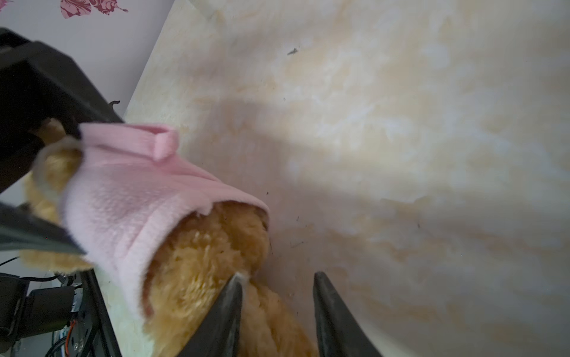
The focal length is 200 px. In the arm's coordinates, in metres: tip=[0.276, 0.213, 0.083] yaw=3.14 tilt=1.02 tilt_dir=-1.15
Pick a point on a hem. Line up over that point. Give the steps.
Hem: pixel (139, 262)
Going straight down, the gripper lands at: (326, 276)
Error right in the picture ≈ -0.043 m
Error up in the picture ≈ 0.009 m
Picture right, in the arm's axes = (cos(yaw), sin(yaw)) = (cos(3.14), sin(3.14)) = (-1.000, 0.002)
Picture up, in the arm's axes = (-sin(yaw), cos(yaw)) = (-0.002, -1.000)
Move = error right × picture right + error up × picture up = -0.043 × (-1.000, 0.002) + 0.009 × (-0.002, -1.000) = (0.043, -0.009) m
New position = tip + move = (0.276, 0.213) + (0.043, -0.009) = (0.319, 0.204) m
Distance to move = √(0.043² + (-0.009)²) = 0.044 m
Lined up already (within 0.02 m)? 0.044 ≥ 0.02, so no
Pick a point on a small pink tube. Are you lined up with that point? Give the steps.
Small pink tube: pixel (165, 143)
Going straight down, the gripper lands at: (326, 276)
Error right in the picture ≈ -0.058 m
Error up in the picture ≈ 0.074 m
Picture right, in the arm's axes = (cos(yaw), sin(yaw)) = (cos(3.14), sin(3.14)) = (-1.000, 0.002)
Picture up, in the arm's axes = (-sin(yaw), cos(yaw)) = (-0.002, -1.000)
Move = error right × picture right + error up × picture up = -0.058 × (-1.000, 0.002) + 0.074 × (-0.002, -1.000) = (0.058, -0.074) m
New position = tip + move = (0.276, 0.213) + (0.058, -0.074) = (0.334, 0.139) m
Distance to move = √(0.058² + (-0.074)²) = 0.094 m
Lined up (within 0.02 m)? 0.094 ≥ 0.02, so no
